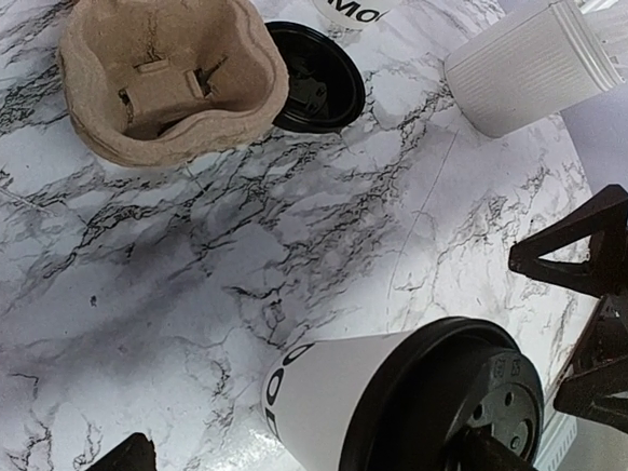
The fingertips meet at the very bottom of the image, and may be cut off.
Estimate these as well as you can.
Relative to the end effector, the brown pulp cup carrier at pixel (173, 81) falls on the left.
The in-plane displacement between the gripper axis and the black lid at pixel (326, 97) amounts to one centimetre to the right and ten centimetres up.
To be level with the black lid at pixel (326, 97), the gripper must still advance twenty centimetres.
